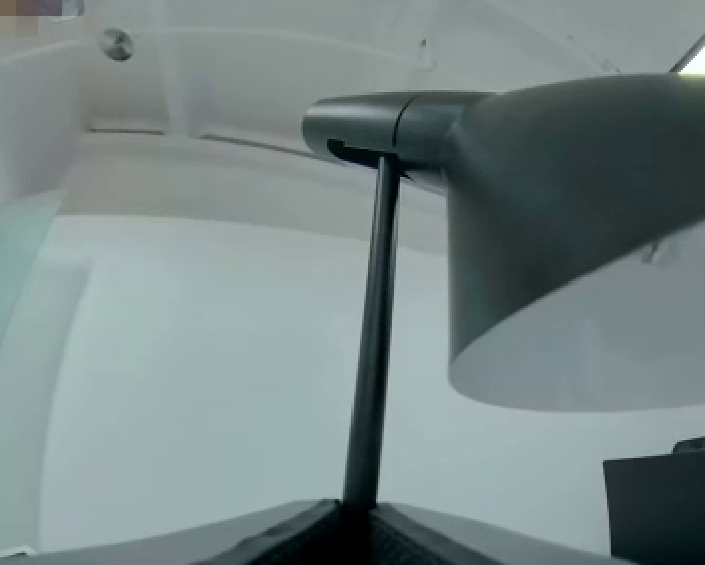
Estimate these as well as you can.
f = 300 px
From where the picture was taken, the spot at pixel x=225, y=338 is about 1.38 m away.
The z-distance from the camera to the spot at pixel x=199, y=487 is 1.00 m.
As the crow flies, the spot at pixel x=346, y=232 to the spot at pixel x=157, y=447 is 1.73 m.
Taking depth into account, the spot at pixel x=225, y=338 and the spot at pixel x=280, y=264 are 0.52 m apart.
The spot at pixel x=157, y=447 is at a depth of 1.04 m.
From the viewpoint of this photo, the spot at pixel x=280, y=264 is 1.68 m away.
